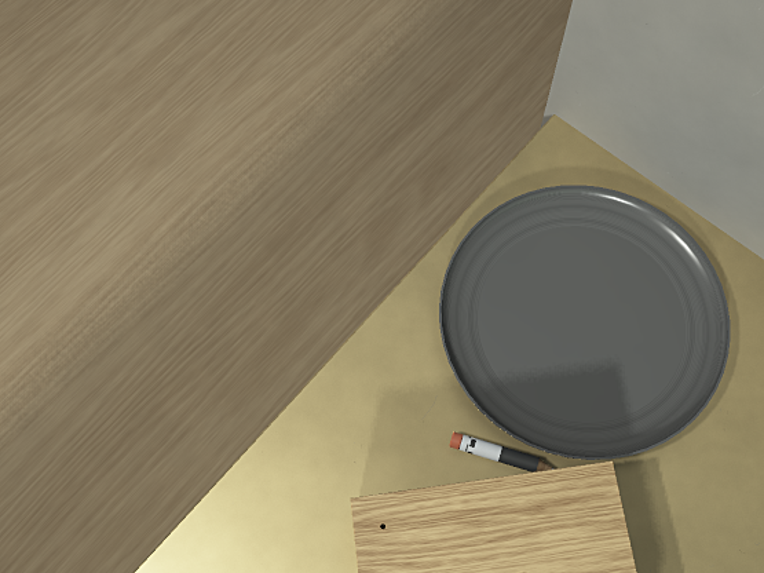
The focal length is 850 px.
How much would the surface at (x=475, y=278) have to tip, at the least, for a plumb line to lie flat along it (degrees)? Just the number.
76
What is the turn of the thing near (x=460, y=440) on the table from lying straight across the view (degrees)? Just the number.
18
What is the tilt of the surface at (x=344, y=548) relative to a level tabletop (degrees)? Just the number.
0
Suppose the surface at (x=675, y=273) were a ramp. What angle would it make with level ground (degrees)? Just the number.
13
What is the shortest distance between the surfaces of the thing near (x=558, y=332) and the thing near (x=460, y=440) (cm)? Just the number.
0.8
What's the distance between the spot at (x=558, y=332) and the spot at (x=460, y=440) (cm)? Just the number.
13.3
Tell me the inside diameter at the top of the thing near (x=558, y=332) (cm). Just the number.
25.1
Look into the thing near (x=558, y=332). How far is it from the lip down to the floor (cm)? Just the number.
1.7
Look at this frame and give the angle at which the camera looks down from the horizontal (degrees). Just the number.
68
